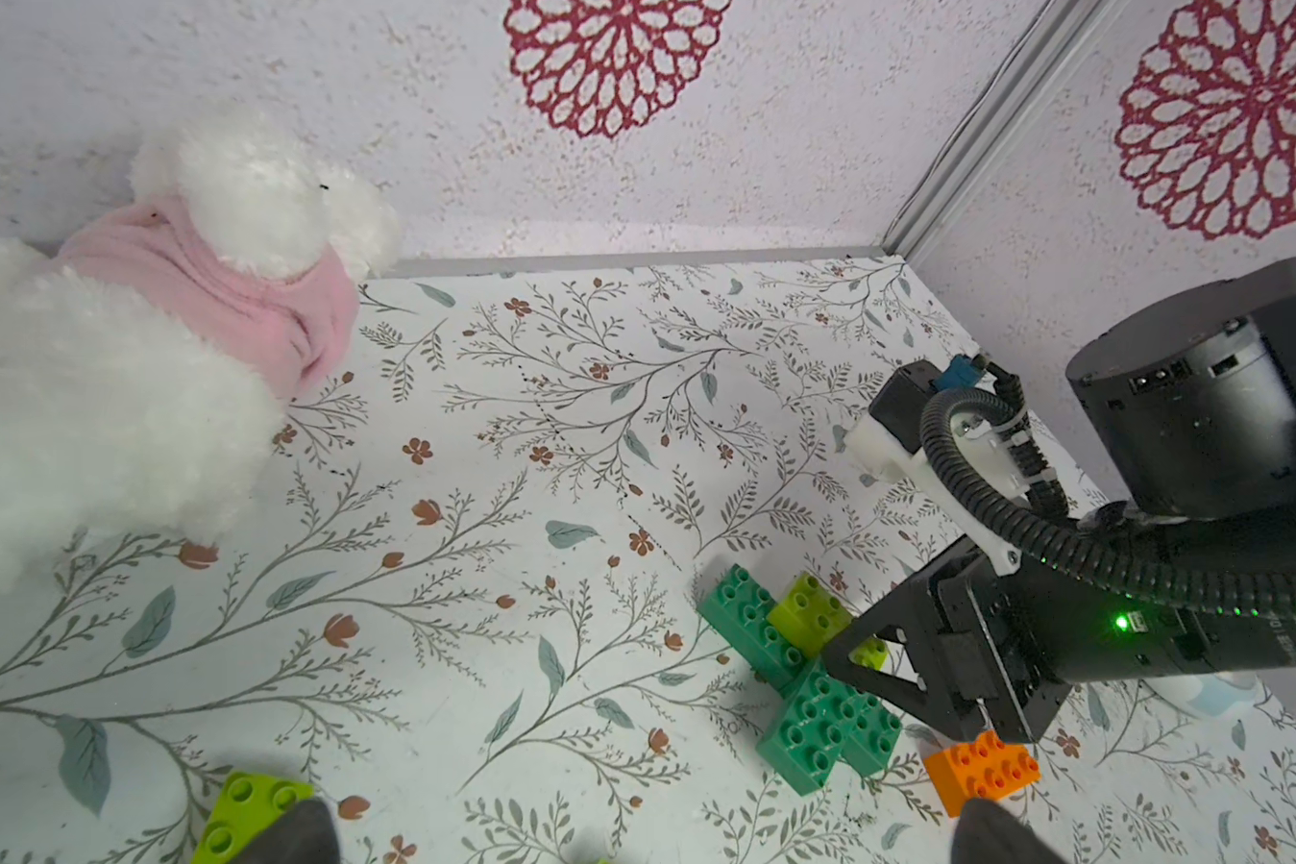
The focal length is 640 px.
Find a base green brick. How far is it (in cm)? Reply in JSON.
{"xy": [740, 605], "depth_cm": 38.0}
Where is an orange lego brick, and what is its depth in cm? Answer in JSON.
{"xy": [977, 770], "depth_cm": 37.4}
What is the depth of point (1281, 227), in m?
0.547
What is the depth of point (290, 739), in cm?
27.7
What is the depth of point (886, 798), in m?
0.363
